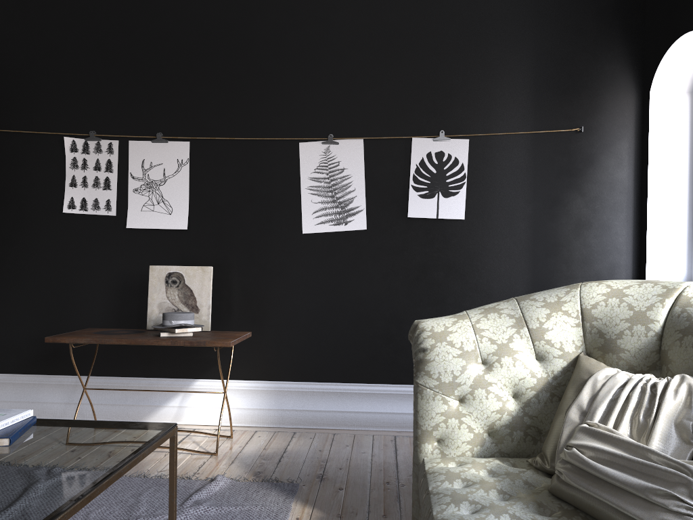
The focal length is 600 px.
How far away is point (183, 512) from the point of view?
2.76 m

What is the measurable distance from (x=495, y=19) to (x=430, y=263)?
179 cm

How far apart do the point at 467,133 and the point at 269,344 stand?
208 centimetres

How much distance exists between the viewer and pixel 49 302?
4.47 m

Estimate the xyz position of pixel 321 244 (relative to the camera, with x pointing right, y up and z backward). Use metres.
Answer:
(-0.18, 0.20, -4.34)

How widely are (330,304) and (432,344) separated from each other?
6.25ft

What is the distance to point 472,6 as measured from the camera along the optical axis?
4.26m

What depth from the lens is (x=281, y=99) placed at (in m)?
4.35

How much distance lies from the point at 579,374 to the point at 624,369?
187 mm

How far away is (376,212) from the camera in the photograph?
4314 millimetres

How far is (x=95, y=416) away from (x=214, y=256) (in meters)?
1.35

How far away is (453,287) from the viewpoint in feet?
14.1

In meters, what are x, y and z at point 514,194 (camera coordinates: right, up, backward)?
(1.19, 0.55, -4.25)

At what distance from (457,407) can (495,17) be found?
9.96 feet

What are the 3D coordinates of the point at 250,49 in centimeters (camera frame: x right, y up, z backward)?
(-70, 161, -436)

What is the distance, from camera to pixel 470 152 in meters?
4.27

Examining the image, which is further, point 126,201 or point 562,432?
point 126,201

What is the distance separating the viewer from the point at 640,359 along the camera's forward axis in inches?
88.1

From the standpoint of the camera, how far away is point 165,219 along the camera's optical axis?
14.4 ft

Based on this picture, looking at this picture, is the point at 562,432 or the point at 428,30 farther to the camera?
the point at 428,30

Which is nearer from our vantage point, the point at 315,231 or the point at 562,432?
the point at 562,432
